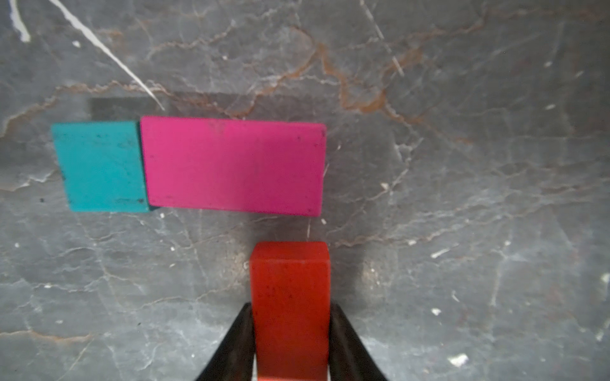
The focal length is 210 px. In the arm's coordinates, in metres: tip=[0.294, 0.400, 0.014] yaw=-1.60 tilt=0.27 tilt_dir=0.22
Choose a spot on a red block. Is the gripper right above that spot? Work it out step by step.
Red block: at (289, 266)
Going straight down, the gripper lands at: (297, 312)
Error right in the picture ≈ -0.002 m
Error up in the picture ≈ 0.029 m
Picture right, in the arm's axes = (cos(yaw), sin(yaw)) = (cos(-1.60), sin(-1.60)) = (-0.029, -1.000)
Picture up, in the arm's axes = (-sin(yaw), cos(yaw)) = (1.000, -0.029)
Move = error right × picture right + error up × picture up = -0.002 × (-0.029, -1.000) + 0.029 × (1.000, -0.029) = (0.029, 0.001) m
New position = tip + move = (0.294, 0.400) + (0.029, 0.001) = (0.323, 0.401) m
Length of the move = √(0.029² + 0.001²) = 0.029 m
Lined up (within 0.02 m)? 0.029 ≥ 0.02, so no
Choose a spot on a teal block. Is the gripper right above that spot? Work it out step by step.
Teal block: at (98, 148)
Going straight down, the gripper lands at: (297, 312)
Error right in the picture ≈ -0.066 m
Error up in the picture ≈ 0.066 m
Picture right, in the arm's axes = (cos(yaw), sin(yaw)) = (cos(-1.60), sin(-1.60)) = (-0.029, -1.000)
Picture up, in the arm's axes = (-sin(yaw), cos(yaw)) = (1.000, -0.029)
Move = error right × picture right + error up × picture up = -0.066 × (-0.029, -1.000) + 0.066 × (1.000, -0.029) = (0.068, 0.064) m
New position = tip + move = (0.294, 0.400) + (0.068, 0.064) = (0.362, 0.464) m
Length of the move = √(0.068² + 0.064²) = 0.093 m
Lined up (within 0.02 m)? 0.093 ≥ 0.02, so no
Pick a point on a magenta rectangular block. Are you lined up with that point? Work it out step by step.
Magenta rectangular block: at (240, 165)
Going straight down, the gripper lands at: (297, 312)
Error right in the picture ≈ -0.019 m
Error up in the picture ≈ 0.061 m
Picture right, in the arm's axes = (cos(yaw), sin(yaw)) = (cos(-1.60), sin(-1.60)) = (-0.029, -1.000)
Picture up, in the arm's axes = (-sin(yaw), cos(yaw)) = (1.000, -0.029)
Move = error right × picture right + error up × picture up = -0.019 × (-0.029, -1.000) + 0.061 × (1.000, -0.029) = (0.062, 0.017) m
New position = tip + move = (0.294, 0.400) + (0.062, 0.017) = (0.356, 0.417) m
Length of the move = √(0.062² + 0.017²) = 0.064 m
Lined up (within 0.02 m)? 0.064 ≥ 0.02, so no
